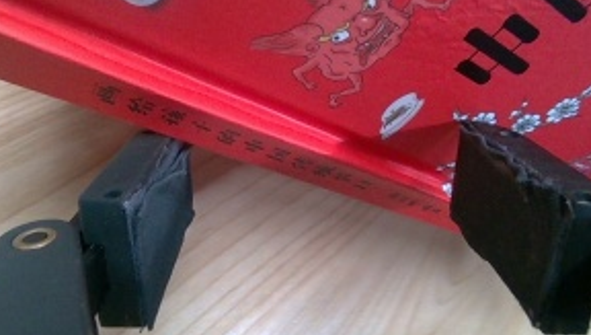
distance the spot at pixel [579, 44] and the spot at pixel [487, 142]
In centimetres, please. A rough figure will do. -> about 3 centimetres
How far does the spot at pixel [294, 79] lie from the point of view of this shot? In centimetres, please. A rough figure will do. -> about 9 centimetres
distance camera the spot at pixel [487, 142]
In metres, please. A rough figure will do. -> about 0.09 metres
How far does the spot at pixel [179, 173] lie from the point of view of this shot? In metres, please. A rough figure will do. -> about 0.09 metres
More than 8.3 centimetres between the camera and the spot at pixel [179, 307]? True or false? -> true
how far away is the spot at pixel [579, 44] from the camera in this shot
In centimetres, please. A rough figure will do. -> about 9 centimetres
